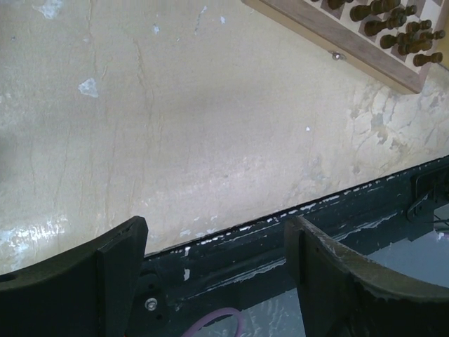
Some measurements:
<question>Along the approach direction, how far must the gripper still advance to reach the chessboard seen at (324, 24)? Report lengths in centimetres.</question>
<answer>27.0 centimeters.</answer>
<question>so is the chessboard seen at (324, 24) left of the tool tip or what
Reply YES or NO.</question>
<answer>NO.</answer>
